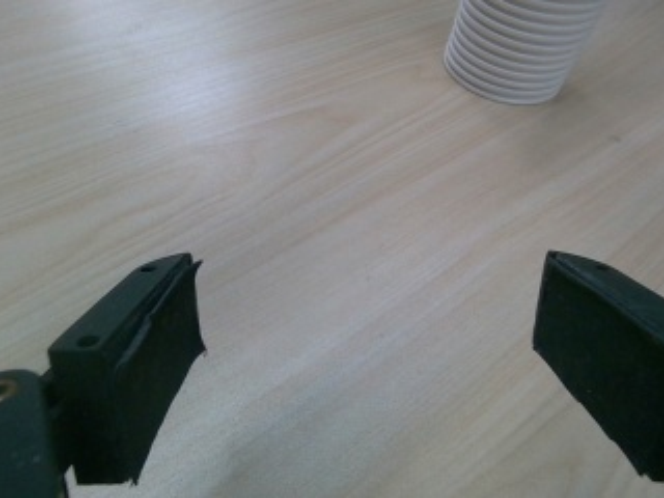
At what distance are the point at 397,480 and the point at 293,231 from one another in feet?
0.334

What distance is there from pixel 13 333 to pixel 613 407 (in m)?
0.176

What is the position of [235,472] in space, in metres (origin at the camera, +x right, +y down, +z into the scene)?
(-0.029, 0.068, 0.135)

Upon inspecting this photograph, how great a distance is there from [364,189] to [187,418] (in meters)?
0.122

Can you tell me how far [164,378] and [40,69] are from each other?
0.787 feet

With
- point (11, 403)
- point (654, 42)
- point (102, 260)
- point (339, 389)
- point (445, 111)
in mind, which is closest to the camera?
point (11, 403)

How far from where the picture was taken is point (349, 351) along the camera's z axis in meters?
0.162

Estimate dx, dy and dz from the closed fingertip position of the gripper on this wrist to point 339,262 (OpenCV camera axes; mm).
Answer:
(-5, -2, 71)

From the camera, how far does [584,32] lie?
23.5cm

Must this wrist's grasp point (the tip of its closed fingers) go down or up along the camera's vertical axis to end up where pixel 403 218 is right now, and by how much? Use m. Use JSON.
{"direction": "up", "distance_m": 0.021}

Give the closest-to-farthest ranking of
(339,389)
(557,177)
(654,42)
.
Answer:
(339,389)
(557,177)
(654,42)

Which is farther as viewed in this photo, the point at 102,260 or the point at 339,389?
the point at 102,260

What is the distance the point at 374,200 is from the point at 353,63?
0.112 m

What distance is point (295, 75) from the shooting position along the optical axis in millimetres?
259

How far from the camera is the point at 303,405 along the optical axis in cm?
14.9

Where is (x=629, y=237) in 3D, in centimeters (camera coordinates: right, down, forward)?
(13.7, -0.5, 20.9)

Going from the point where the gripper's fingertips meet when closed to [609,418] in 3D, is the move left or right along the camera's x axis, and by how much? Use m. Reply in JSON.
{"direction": "right", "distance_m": 0.041}

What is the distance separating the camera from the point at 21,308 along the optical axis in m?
0.159

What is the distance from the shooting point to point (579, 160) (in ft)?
0.780

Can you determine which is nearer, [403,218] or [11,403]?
[11,403]

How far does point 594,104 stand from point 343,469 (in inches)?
10.02

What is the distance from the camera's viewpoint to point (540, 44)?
23.3 centimetres

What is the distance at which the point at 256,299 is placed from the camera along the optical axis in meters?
0.171

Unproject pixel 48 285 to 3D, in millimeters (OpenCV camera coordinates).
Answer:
(-106, 14, 166)

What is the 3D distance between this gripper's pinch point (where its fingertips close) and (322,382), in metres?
0.057

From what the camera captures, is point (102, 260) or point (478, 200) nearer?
point (102, 260)

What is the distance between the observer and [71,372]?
2.47 inches
